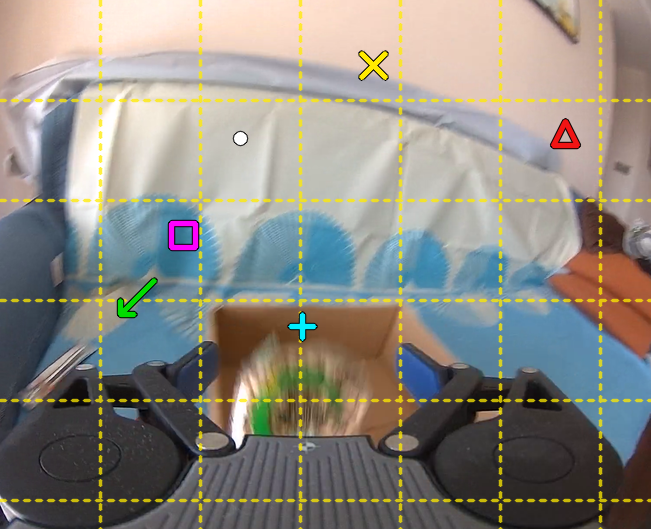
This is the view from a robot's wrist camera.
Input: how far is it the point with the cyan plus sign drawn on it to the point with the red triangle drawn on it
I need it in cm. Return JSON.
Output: {"value_cm": 150.1}
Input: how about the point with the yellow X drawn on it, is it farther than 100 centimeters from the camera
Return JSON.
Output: {"value": false}
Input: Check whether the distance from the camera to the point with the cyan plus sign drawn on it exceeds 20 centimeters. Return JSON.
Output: {"value": true}
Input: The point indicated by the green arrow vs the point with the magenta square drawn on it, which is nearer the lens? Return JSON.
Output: {"value": "point indicated by the green arrow"}
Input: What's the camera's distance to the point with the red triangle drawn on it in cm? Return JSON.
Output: {"value_cm": 109.6}
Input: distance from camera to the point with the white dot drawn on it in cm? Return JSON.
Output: {"value_cm": 57.0}
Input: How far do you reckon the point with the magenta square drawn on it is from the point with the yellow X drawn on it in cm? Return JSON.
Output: {"value_cm": 65.9}
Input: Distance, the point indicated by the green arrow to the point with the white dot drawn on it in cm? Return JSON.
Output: {"value_cm": 39.1}
